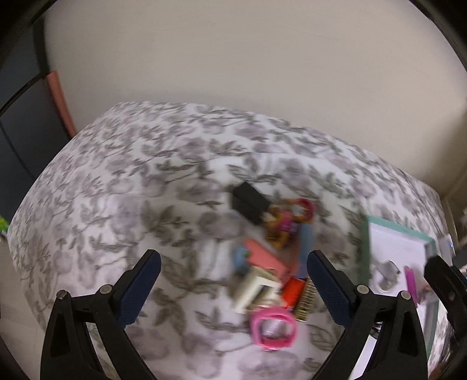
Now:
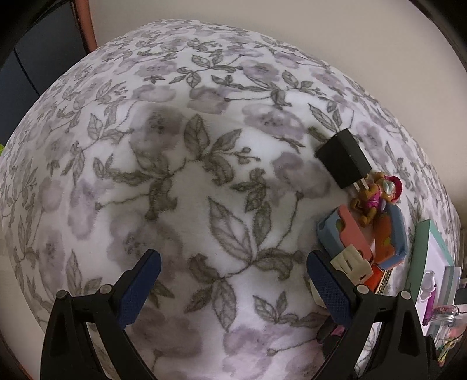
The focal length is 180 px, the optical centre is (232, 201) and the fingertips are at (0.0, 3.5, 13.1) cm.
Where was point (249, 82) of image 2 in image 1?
[182, 162]
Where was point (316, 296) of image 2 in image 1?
[240, 308]
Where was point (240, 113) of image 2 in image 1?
[174, 191]
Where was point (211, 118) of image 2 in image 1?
[155, 201]
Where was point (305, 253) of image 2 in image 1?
[227, 279]
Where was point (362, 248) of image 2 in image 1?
[274, 267]
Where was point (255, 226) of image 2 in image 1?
[189, 266]
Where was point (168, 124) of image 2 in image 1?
[130, 210]
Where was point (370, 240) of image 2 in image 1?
[289, 258]
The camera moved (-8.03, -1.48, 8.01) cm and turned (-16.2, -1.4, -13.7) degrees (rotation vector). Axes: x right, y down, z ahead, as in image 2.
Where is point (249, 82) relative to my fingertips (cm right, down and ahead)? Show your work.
Match in image 1: (182, 162)
Lens distortion: too large to triangulate
Depth by eye ~ 20.9 cm
Right of the camera ~ 2.3 cm
Down from the camera ~ -16.4 cm
Offset = (right, down, depth) - fingertips = (2.3, -16.4, 20.9) - (0.0, 3.5, 13.1) = (2.3, -19.9, 7.8) cm
Is that point where the fingertips would close? no
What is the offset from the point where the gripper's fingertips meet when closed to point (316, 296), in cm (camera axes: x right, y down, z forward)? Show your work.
Match in image 1: (240, 308)
Lens distortion: too large to triangulate
Depth by eye ~ 13.2 cm
Right of the camera ~ 7.5 cm
Down from the camera ~ 8.6 cm
Offset = (right, down, depth) - fingertips = (7.5, 8.6, 13.2) - (0.0, 3.5, 13.1) = (7.5, 5.1, 0.1) cm
Is that point where the fingertips would close? no
